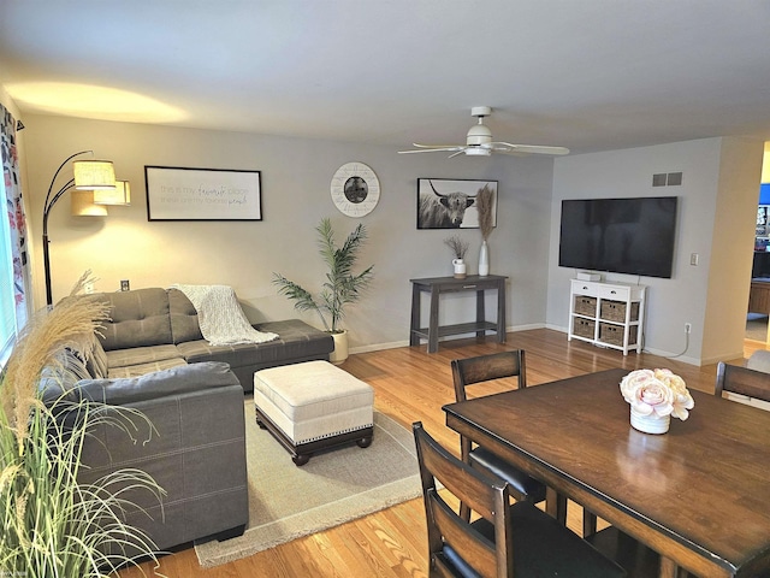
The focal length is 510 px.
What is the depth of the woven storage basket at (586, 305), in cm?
605.9
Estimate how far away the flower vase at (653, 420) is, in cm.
168.2
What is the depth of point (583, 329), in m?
6.121
